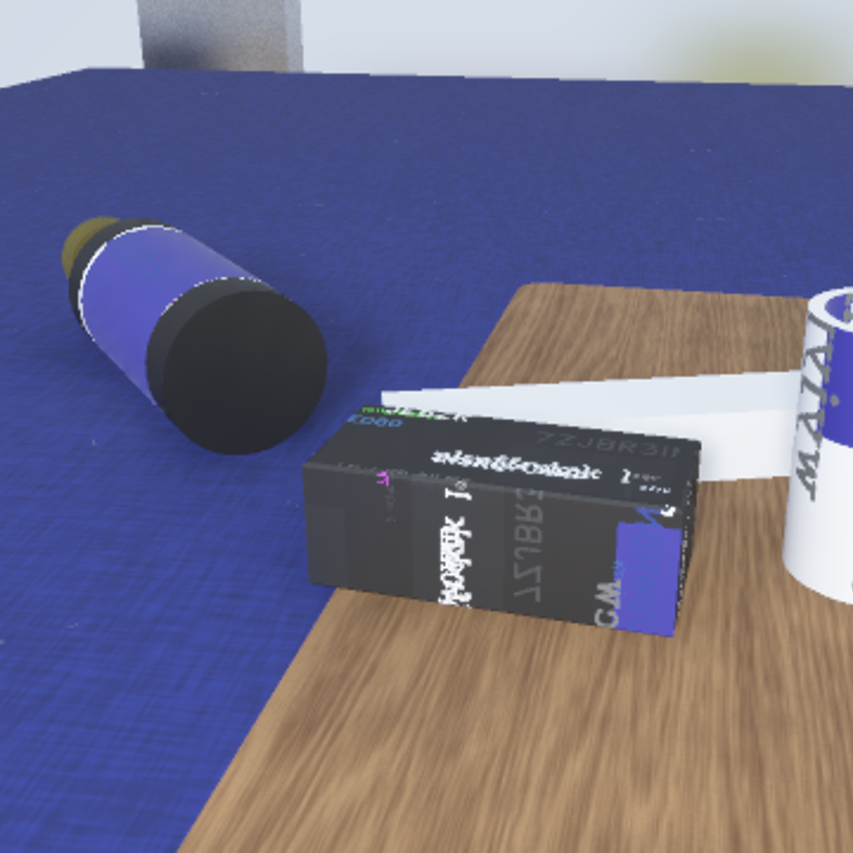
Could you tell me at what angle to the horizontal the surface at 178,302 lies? 34 deg.
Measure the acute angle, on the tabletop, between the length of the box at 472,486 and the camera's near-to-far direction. 72 deg.
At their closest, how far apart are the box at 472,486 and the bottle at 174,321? 0.05 m.
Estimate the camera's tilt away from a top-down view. 67 deg.
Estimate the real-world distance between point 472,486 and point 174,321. 0.11 m.
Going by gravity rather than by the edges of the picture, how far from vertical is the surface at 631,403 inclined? 90 deg.
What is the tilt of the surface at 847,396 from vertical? 1 deg.
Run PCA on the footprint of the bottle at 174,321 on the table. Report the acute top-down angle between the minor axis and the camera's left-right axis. 29 deg.
